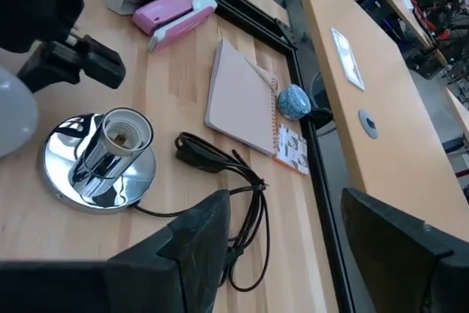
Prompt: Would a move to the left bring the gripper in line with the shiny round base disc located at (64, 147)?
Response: yes

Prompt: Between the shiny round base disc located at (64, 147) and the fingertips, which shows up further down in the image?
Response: the fingertips

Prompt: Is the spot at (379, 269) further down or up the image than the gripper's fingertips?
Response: down

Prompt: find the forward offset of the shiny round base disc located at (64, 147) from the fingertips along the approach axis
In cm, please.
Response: 14.1 centimetres

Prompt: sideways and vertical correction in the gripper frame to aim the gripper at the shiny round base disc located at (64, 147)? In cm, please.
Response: 18.4 centimetres to the left / 2.4 centimetres down

